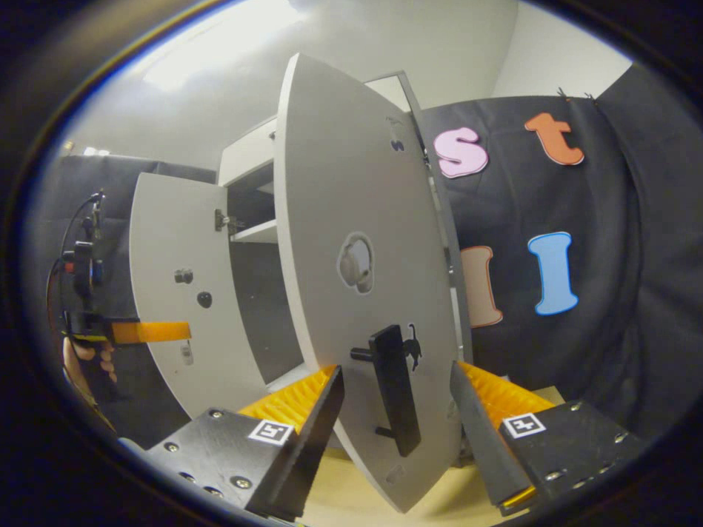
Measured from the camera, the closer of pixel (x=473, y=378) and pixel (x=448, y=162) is pixel (x=473, y=378).
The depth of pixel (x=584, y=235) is 48 centimetres.
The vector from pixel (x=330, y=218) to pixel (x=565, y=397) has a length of 101 centimetres.
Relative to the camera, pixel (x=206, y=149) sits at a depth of 91 centimetres.
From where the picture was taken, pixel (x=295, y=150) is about 16 centimetres away.
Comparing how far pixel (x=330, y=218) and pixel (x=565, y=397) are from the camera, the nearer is pixel (x=330, y=218).
